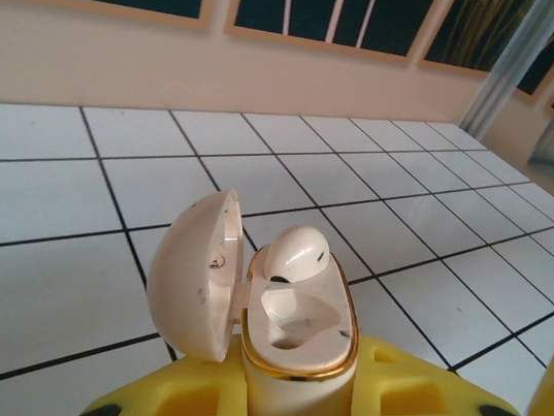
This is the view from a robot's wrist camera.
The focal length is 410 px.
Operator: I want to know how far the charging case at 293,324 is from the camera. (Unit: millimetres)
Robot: 81
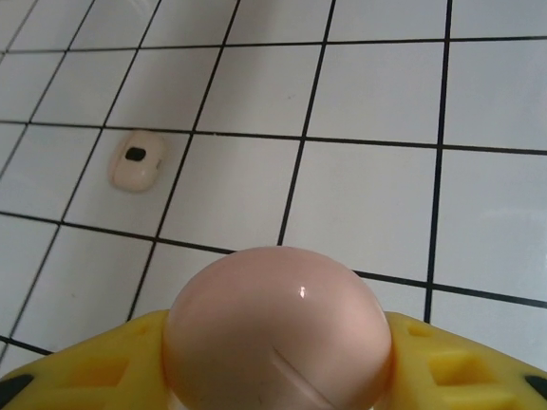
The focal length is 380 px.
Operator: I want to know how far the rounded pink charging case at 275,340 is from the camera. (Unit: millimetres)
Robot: 67
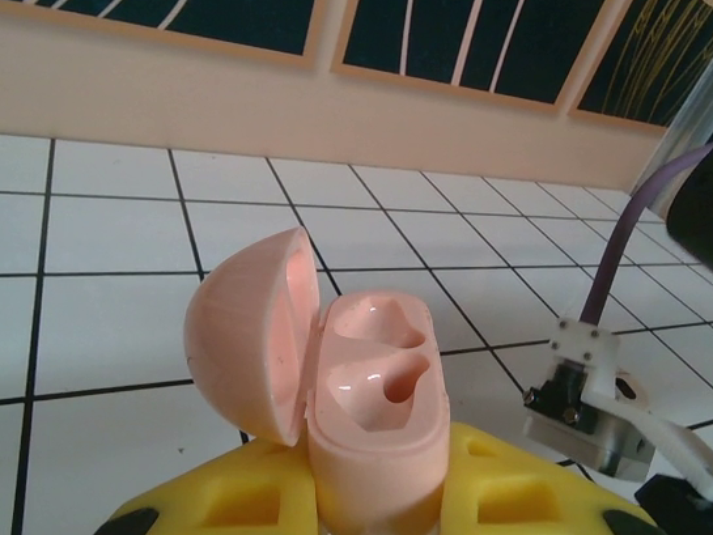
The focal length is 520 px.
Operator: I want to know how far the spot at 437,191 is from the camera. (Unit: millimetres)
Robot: 613
